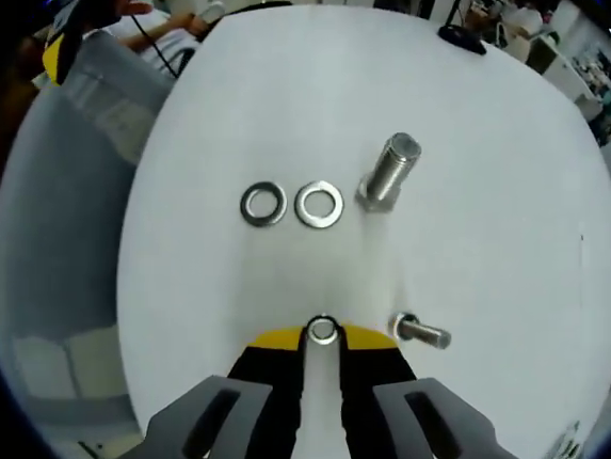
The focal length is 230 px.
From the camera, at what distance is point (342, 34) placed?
0.752ft

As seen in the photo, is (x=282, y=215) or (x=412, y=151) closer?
(x=412, y=151)

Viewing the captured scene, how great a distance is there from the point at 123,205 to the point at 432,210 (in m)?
0.298

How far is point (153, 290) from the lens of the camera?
153mm

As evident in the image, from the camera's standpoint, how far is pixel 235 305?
0.484ft

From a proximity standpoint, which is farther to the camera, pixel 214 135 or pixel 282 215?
pixel 214 135

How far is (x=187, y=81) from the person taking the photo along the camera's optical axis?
21.8 centimetres

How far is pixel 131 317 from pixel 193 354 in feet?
0.239

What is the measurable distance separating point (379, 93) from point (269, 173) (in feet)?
0.461

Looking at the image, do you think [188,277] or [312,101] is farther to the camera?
[312,101]

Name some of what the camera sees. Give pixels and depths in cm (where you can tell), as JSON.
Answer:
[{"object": "small bolt", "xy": [423, 332], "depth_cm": 9.7}, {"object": "small washer", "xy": [323, 332]}]

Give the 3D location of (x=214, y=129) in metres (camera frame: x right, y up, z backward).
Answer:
(-0.087, 0.094, -0.189)

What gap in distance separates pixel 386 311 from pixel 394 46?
1.074 feet

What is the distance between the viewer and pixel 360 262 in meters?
0.151

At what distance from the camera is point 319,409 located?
0.409ft

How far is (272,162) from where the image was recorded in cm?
17.5

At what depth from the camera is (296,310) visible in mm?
145

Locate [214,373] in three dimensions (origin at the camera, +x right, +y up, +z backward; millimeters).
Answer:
(-69, -107, -135)
